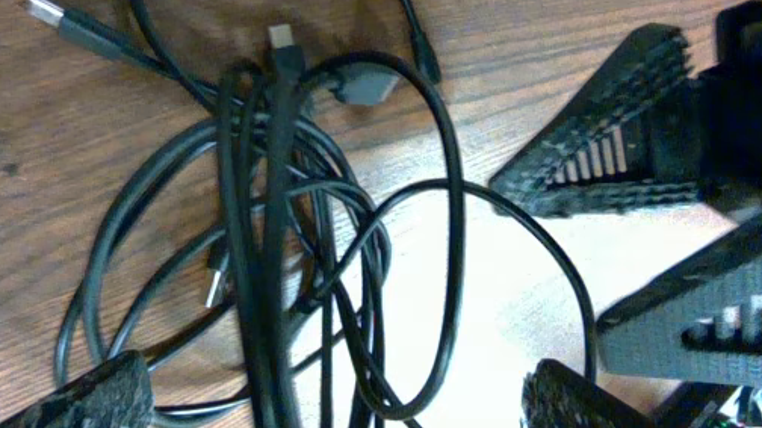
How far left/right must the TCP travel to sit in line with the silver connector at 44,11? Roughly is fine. 0.08 metres left
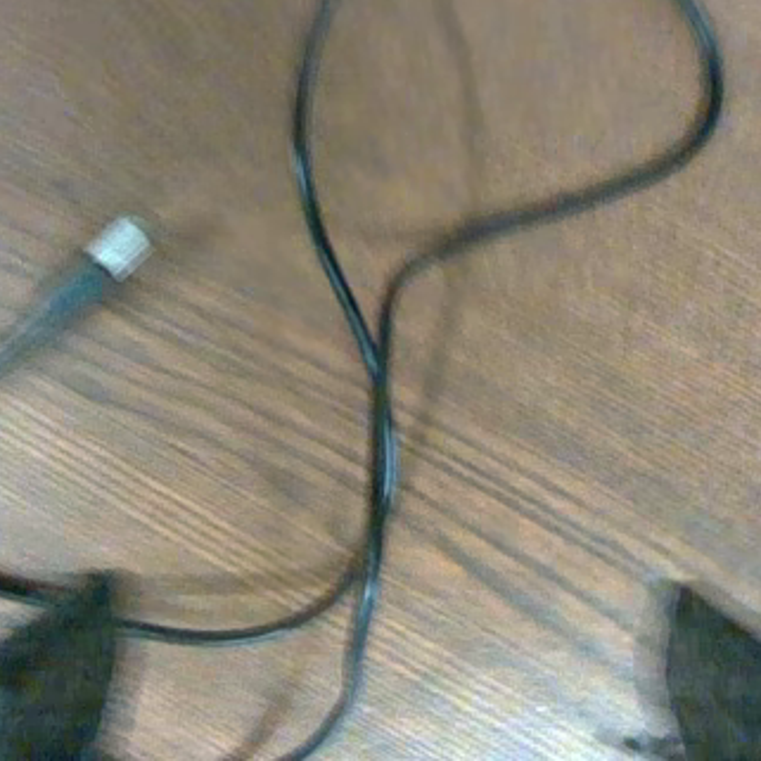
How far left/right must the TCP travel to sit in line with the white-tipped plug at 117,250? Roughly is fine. 0.07 metres left
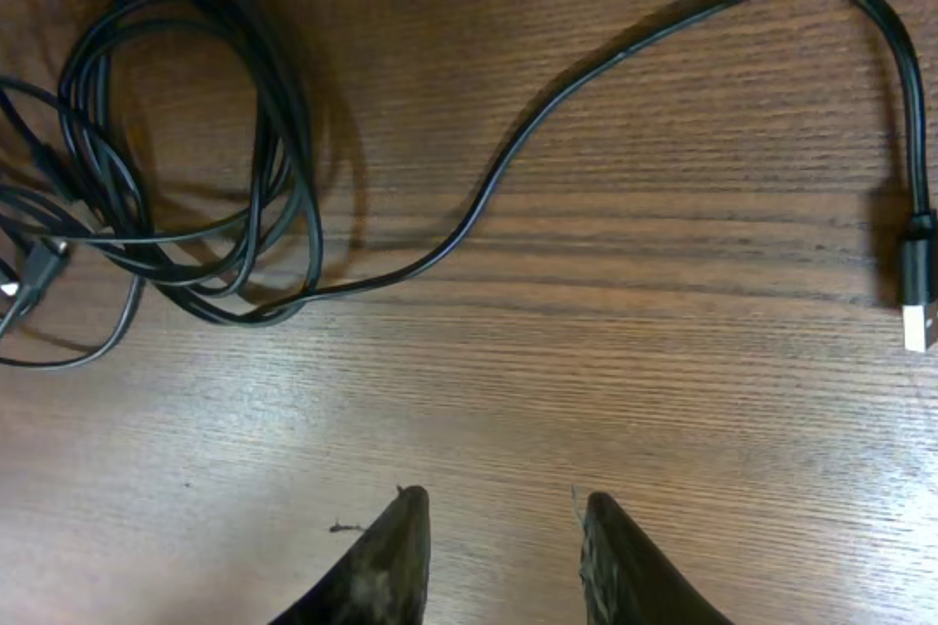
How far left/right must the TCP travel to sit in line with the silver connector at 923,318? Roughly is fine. 0.10 metres right
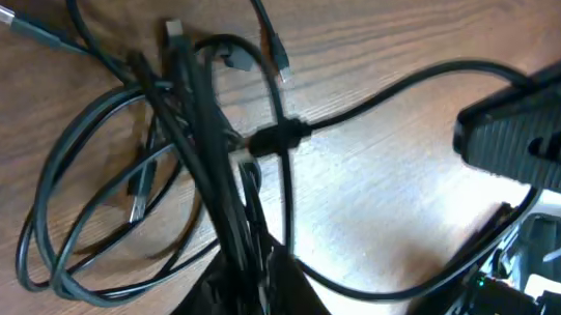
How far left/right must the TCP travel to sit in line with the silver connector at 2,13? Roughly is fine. 0.10 metres left
